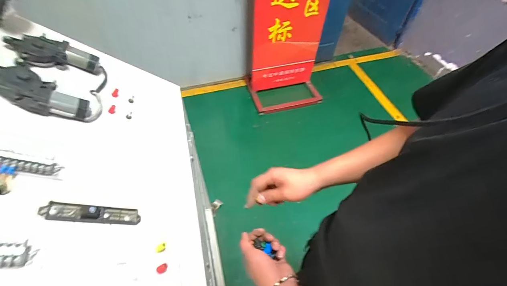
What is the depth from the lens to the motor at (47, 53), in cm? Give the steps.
Edges: (6, 46), (99, 60)
Real span across the view ≈ 20.7 cm
Span in pixels = √((99 − 6)² + (60 − 46)²) = 94 px
Focal length ≈ 260 px
Distance from the camera = focal length × real span ÷ span in pixels = 260 × 20.7 ÷ 94 = 57.3 cm
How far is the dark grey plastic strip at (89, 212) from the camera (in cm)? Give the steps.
Edges: (38, 209), (140, 219)
Real span across the view ≈ 17.0 cm
Span in pixels = √((140 − 38)² + (219 − 209)²) = 102 px
Distance from the camera = focal length × real span ÷ span in pixels = 260 × 17.0 ÷ 102 = 43.3 cm
